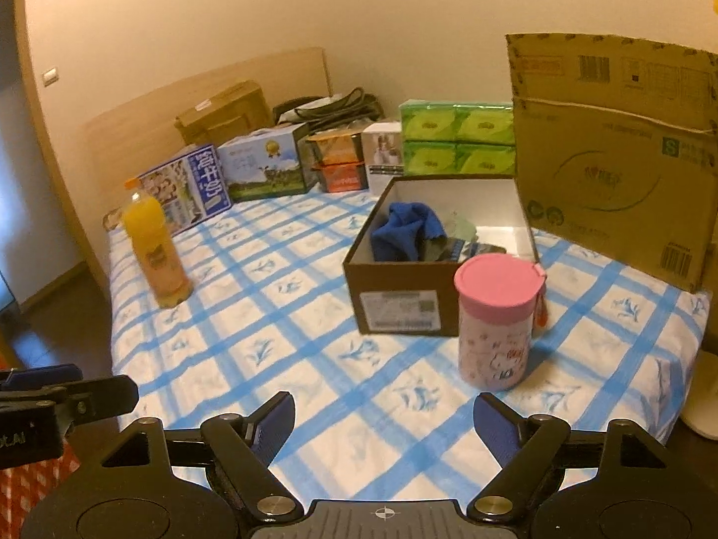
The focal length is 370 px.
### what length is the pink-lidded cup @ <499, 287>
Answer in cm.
15.8 cm.

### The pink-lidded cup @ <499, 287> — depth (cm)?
36.0 cm.

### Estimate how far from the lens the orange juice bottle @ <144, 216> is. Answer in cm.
58.2 cm.

